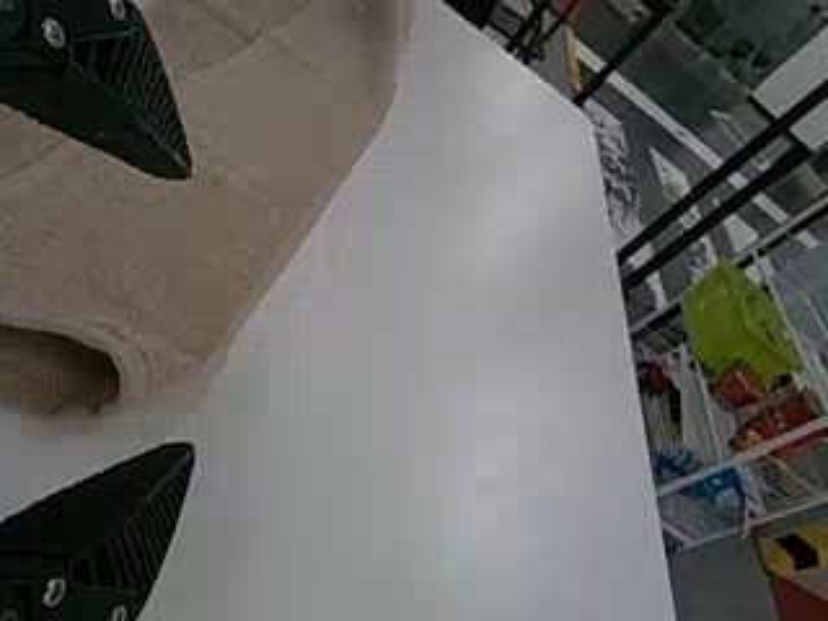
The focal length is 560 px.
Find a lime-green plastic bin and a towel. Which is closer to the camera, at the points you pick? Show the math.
Lime-green plastic bin: at (736, 327), depth ≈ 161.9 cm
Towel: at (115, 265), depth ≈ 30.1 cm
Depths: 30.1 < 161.9
Closer: towel
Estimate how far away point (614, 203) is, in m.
3.227
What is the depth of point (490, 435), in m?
0.390
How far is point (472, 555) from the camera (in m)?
0.325
